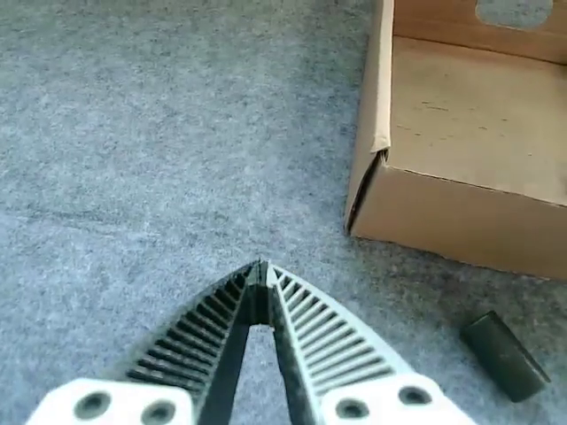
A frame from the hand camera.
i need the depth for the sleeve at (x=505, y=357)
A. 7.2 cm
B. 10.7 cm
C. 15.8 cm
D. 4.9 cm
C. 15.8 cm

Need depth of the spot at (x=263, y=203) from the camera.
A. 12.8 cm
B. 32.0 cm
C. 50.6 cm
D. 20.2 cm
D. 20.2 cm

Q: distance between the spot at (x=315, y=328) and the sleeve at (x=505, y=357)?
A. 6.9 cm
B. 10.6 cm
B. 10.6 cm

